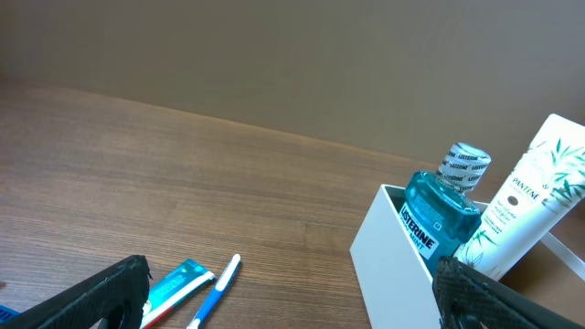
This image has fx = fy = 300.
**What's the range from the camera to the point at (118, 74)?**
54.8cm

**What's the range from the camera to the point at (447, 187)?**
25.8cm

**What's the range from the camera to the point at (65, 238)?**
28.0cm

**What's the range from the camera to the point at (462, 210)?**
24.3cm

**What's the range from the camera to the point at (515, 96)?**
59.3cm

**What's the range from the camera to the point at (276, 274)?**
30.6cm

**the depth at the point at (347, 15)?**
50.7cm

**Measure the point at (276, 274) to the point at (347, 15), straight line.**
43.6cm

